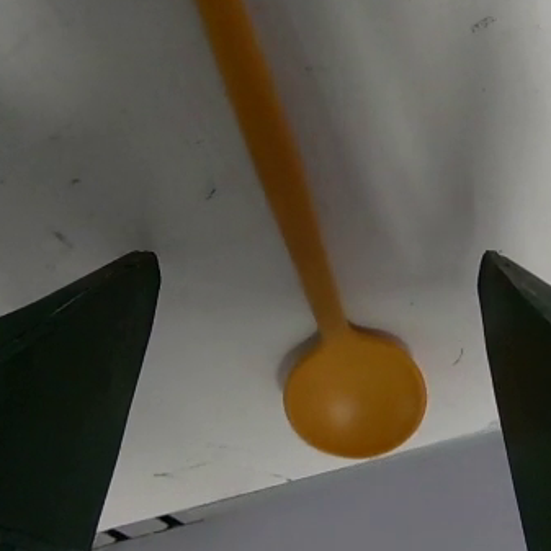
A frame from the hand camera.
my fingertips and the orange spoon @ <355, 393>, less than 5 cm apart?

no

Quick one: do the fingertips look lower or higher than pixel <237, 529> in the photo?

higher

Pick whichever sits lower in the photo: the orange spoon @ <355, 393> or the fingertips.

the orange spoon @ <355, 393>

